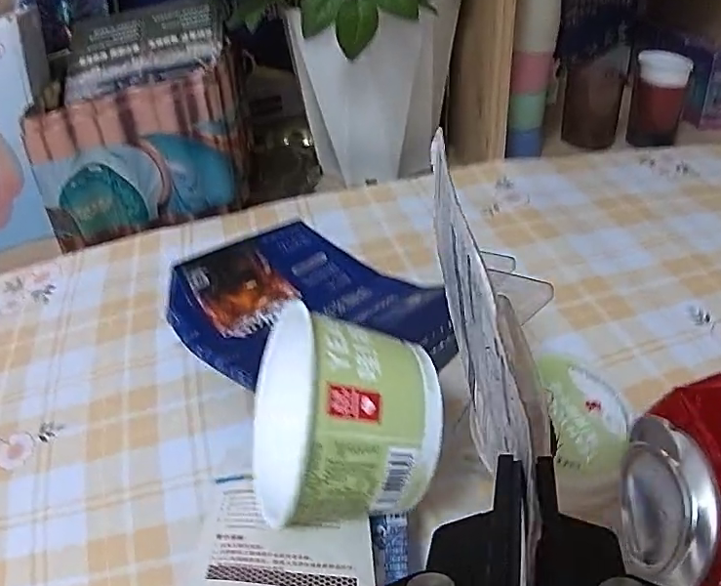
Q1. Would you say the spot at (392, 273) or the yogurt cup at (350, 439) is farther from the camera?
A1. The spot at (392, 273)

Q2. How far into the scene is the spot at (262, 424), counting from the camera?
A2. Roughly 0.240 metres

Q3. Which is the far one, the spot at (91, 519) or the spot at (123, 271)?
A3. The spot at (123, 271)

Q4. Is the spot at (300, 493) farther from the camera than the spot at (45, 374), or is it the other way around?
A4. The spot at (45, 374)

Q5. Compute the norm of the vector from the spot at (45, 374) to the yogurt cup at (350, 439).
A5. Roughly 0.291 metres

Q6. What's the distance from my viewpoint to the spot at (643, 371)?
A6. Roughly 0.335 metres

